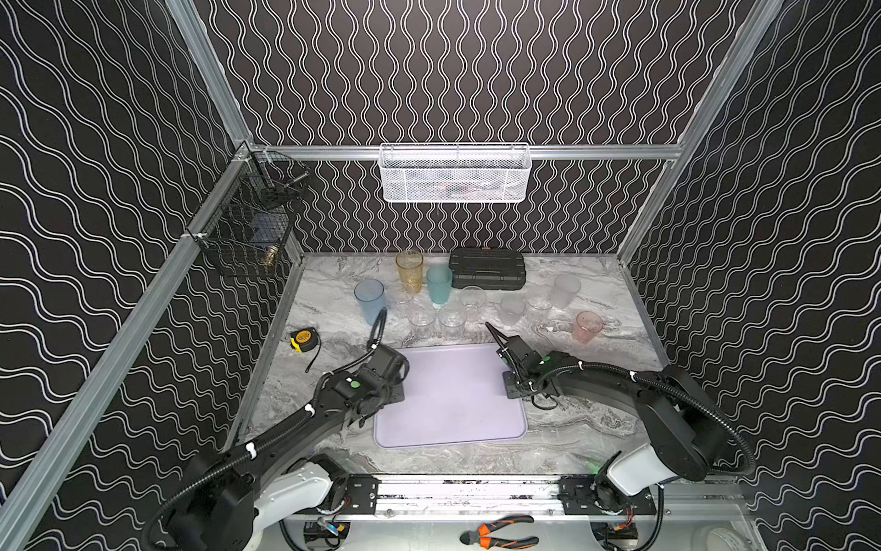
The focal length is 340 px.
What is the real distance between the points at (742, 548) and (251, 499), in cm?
90.0
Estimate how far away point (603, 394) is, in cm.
55.0
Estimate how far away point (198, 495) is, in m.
0.443
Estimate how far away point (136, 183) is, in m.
0.604
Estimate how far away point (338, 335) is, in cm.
101.9
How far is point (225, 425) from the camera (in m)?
0.875
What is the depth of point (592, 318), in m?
0.997
